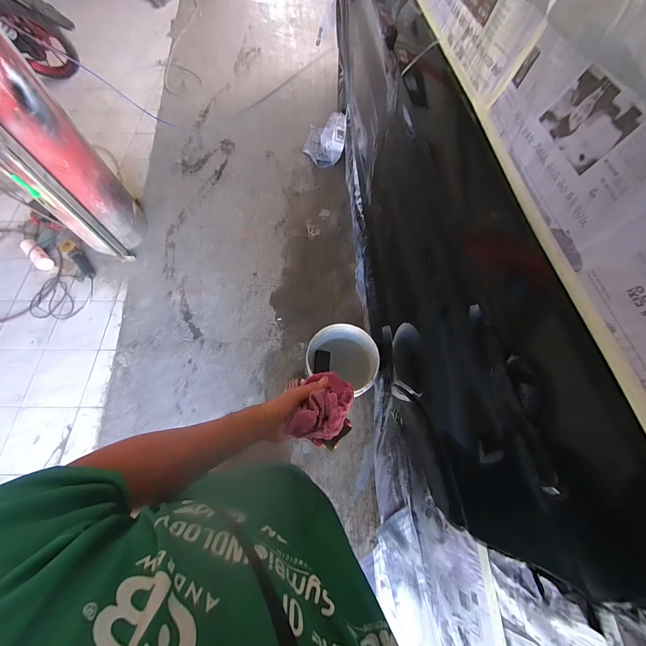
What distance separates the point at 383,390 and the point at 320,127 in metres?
2.35

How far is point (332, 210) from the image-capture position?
2053 millimetres

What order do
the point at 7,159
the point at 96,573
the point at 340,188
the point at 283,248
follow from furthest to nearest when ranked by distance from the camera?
1. the point at 340,188
2. the point at 283,248
3. the point at 7,159
4. the point at 96,573

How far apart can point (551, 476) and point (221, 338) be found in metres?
1.52

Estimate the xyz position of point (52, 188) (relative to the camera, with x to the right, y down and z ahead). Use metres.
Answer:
(-1.306, -0.647, 1.376)

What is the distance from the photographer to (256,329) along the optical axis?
1.63m

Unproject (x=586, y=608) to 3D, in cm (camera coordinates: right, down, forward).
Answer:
(29.3, 31.7, 31.7)

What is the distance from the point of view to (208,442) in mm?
404

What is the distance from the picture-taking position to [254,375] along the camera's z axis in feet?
4.99

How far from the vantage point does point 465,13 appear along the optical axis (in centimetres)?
63.5

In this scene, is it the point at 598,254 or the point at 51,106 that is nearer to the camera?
the point at 598,254

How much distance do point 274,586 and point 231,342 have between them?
1479 mm

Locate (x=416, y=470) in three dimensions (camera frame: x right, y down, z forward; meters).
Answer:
(0.225, 0.353, 0.684)

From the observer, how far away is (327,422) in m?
0.44

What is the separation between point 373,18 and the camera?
1.07m

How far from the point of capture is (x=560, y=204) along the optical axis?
0.41 metres

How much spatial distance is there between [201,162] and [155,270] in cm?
102.6

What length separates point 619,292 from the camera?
0.34 metres

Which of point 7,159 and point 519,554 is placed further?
point 7,159

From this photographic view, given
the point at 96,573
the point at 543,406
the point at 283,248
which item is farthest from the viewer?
the point at 283,248

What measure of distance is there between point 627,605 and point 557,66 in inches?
27.07

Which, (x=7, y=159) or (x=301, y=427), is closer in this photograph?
(x=301, y=427)

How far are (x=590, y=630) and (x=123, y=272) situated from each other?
2.33 meters
